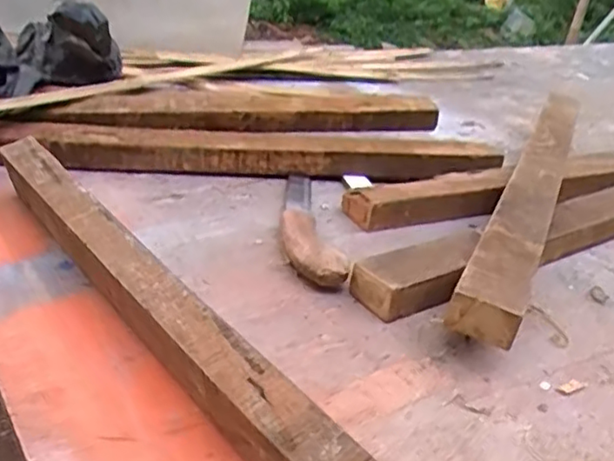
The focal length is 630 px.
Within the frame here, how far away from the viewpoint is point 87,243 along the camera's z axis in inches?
20.68

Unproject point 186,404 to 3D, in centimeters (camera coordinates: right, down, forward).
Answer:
(-8.6, 12.5, 45.2)

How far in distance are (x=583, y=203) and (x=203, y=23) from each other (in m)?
0.791

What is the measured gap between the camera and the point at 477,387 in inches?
20.44

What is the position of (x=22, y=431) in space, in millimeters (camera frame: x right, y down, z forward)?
(-188, 133, 416)

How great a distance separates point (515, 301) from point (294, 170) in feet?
1.336

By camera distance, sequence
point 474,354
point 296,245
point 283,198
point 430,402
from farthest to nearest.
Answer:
1. point 283,198
2. point 296,245
3. point 474,354
4. point 430,402

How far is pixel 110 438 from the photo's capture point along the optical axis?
0.423 metres

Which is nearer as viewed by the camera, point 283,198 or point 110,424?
point 110,424

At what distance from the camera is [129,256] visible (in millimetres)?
505

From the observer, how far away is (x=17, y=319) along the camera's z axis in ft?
1.725

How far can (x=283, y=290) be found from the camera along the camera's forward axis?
0.607 m

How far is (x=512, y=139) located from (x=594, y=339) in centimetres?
60.5

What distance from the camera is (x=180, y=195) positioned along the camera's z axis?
0.762 m

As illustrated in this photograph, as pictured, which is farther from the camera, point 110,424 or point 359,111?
point 359,111

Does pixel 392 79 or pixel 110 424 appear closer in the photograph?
pixel 110 424

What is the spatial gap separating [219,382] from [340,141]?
52.7 cm

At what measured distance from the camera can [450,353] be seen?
0.555 m

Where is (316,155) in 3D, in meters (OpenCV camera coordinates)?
(0.012, -0.099, 0.830)

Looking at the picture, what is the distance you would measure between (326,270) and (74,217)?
235 millimetres

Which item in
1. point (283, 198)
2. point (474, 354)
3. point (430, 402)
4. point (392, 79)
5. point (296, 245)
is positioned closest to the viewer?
point (430, 402)

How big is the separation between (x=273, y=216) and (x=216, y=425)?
328mm

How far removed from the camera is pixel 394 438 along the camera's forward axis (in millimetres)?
457
